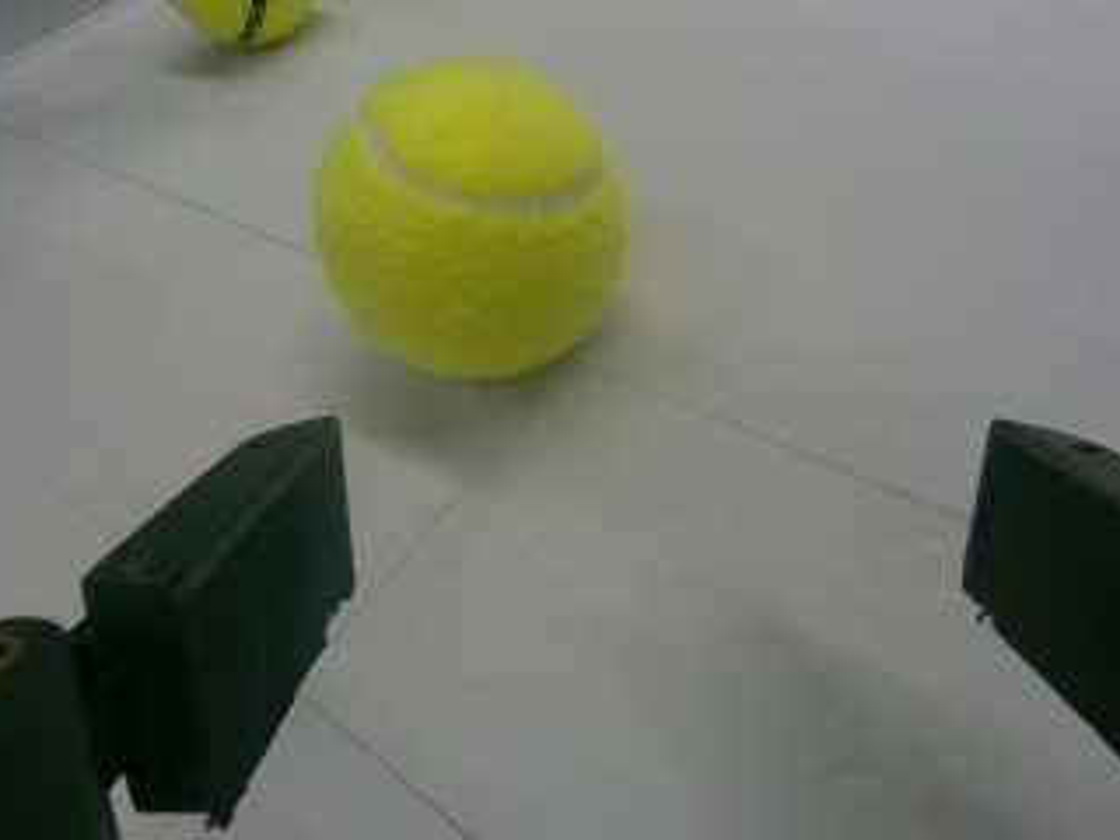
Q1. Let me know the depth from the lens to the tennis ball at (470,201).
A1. 139 millimetres.

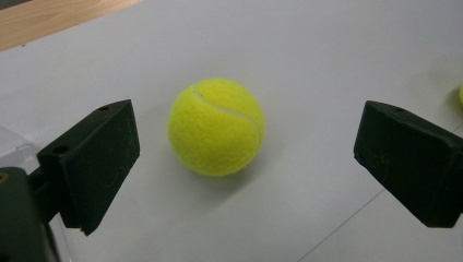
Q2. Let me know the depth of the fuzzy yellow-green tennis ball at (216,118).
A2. 136 millimetres.

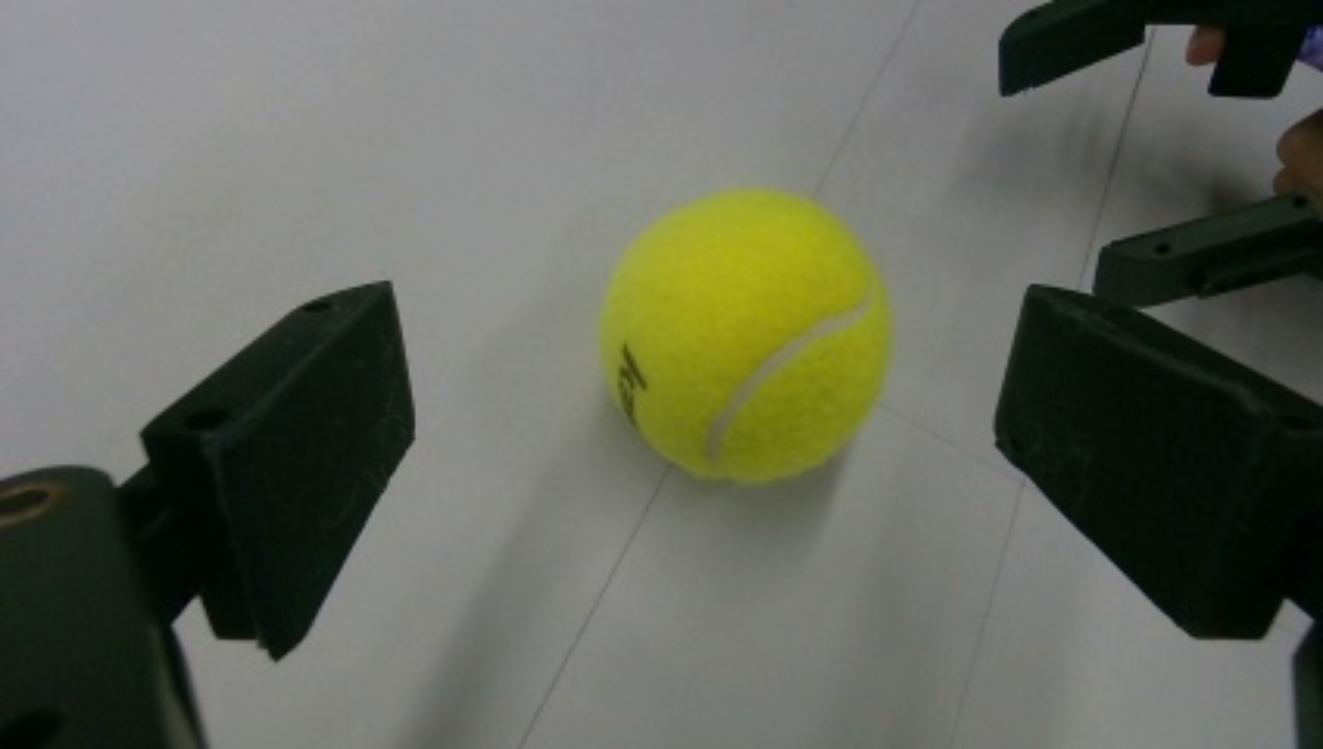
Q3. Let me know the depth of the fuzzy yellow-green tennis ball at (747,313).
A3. 128 millimetres.

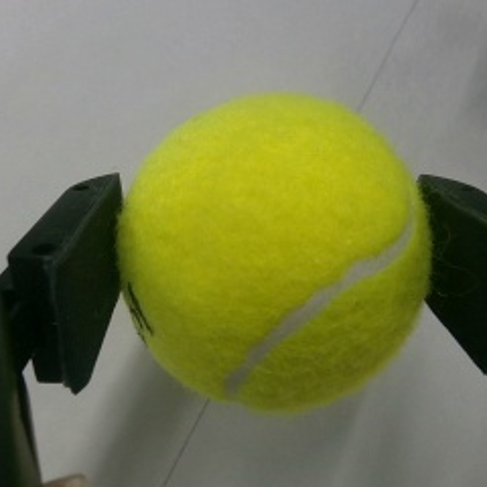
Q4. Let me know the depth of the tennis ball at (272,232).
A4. 77 millimetres.

